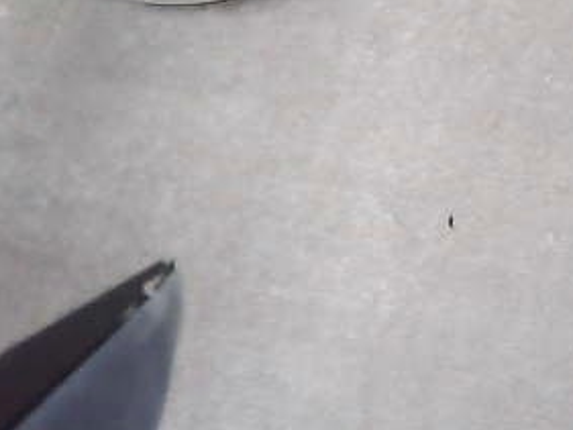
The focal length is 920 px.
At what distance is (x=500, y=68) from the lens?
445 mm

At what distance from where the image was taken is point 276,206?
17.87 inches

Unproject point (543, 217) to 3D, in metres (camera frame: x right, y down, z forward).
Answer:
(0.117, 0.002, 0.412)

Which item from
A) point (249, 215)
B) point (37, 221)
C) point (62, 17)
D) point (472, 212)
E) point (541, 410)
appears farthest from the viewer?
point (62, 17)

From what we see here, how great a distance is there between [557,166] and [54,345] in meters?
0.349

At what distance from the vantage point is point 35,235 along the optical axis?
0.485 meters

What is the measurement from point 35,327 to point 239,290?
0.324ft

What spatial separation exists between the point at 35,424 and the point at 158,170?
0.390 m

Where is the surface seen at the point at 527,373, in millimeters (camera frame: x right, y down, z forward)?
(102, 68, 389)

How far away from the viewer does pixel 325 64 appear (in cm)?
47.6

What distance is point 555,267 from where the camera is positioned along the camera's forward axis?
1.319 ft

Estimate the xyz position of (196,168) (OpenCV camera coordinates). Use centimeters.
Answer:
(-4.5, -2.4, 47.4)

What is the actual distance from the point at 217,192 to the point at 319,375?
10.7cm

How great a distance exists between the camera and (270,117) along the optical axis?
473 millimetres

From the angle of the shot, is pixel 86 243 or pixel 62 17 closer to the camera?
pixel 86 243

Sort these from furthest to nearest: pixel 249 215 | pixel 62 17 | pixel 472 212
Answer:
pixel 62 17, pixel 249 215, pixel 472 212

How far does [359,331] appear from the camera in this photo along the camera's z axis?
1.373 feet

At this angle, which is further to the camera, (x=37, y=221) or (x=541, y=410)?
(x=37, y=221)

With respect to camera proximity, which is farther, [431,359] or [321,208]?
[321,208]

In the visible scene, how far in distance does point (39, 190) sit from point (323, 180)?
148mm

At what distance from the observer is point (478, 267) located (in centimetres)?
41.3

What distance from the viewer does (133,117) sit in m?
0.496

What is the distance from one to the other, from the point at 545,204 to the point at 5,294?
0.263 m
